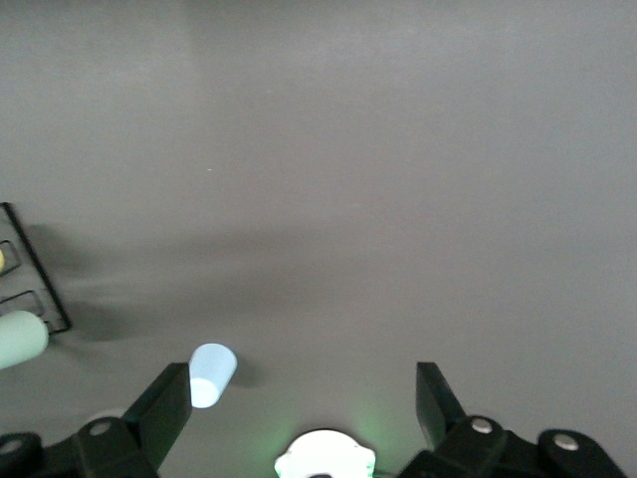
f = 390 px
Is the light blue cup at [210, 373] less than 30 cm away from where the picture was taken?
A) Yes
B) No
B)
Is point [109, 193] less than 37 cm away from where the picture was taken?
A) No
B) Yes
A)
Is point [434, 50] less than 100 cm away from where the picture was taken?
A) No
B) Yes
B)
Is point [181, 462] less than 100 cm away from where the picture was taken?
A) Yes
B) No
A)
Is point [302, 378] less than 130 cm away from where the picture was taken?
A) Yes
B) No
A)
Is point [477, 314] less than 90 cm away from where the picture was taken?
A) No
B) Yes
B)
